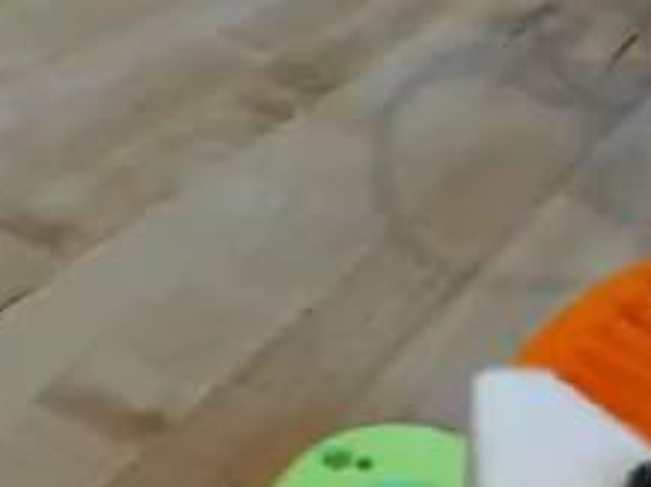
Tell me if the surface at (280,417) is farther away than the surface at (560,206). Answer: no
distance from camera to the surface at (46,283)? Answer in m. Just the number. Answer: 0.443
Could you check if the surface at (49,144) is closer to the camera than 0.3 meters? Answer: no
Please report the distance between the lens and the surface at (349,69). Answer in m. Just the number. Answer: 0.607
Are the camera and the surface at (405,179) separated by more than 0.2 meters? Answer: yes
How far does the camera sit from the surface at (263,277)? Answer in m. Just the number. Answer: 0.455
